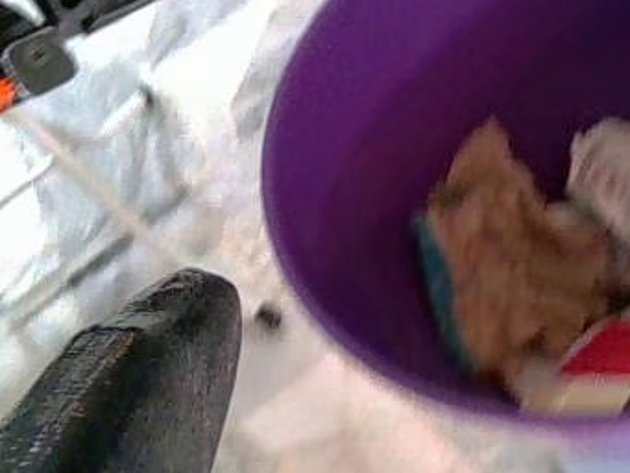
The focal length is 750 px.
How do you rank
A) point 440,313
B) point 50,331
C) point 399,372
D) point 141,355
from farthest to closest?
point 50,331 → point 440,313 → point 399,372 → point 141,355

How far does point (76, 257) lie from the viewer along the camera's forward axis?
4.414 feet

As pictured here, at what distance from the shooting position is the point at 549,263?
0.454m

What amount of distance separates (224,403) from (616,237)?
1.338 feet

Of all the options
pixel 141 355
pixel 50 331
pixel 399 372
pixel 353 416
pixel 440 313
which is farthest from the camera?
pixel 50 331

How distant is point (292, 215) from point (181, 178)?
0.985 m

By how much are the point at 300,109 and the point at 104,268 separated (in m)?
1.006

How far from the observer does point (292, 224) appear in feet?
1.088

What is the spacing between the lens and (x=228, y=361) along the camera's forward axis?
0.326ft

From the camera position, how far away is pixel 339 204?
1.238 feet

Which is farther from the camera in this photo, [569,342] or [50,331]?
[50,331]

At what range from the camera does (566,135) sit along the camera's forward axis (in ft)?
1.532

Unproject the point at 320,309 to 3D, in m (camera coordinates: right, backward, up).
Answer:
(0.003, -0.308, -0.030)

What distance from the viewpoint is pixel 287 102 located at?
13.57 inches

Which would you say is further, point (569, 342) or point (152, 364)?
point (569, 342)

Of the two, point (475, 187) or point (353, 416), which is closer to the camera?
point (475, 187)

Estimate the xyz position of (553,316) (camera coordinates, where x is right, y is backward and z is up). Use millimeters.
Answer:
(144, -442, -50)

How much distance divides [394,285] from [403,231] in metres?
0.036

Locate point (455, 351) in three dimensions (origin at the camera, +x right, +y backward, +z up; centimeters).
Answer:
(8.0, -42.0, -6.6)

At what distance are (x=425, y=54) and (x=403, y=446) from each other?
1.942 feet

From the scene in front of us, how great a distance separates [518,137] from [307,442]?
0.601m

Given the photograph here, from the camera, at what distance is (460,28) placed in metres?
0.401

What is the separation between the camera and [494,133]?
45.1 centimetres
